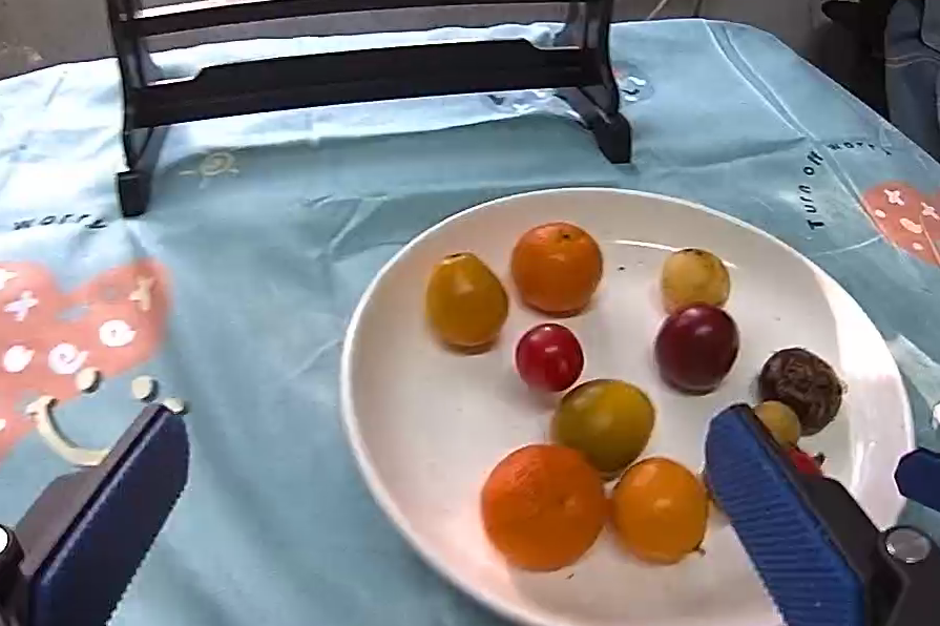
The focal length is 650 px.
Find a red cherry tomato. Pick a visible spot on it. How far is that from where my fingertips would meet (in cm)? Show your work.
Where the fingertips would meet: at (443, 392), depth ≈ 13.1 cm
Red cherry tomato: at (546, 356), depth ≈ 26.4 cm
Forward = object depth - fingertip depth = 26.4 - 13.1 = 13.3 cm
Right of the fingertips ≈ 4.3 cm
Down from the fingertips ≈ 2.1 cm
Distance = sqrt(forward^2 + right^2 + down^2) = sqrt(13.3^2 + 4.3^2 + 2.1^2) = 14.1 cm
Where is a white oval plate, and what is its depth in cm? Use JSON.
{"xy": [430, 418], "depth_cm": 26.6}
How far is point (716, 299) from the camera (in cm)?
29.9
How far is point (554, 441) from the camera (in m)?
0.24
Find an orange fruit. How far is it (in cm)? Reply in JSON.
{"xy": [540, 499], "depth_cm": 19.9}
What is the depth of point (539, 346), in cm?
26.6
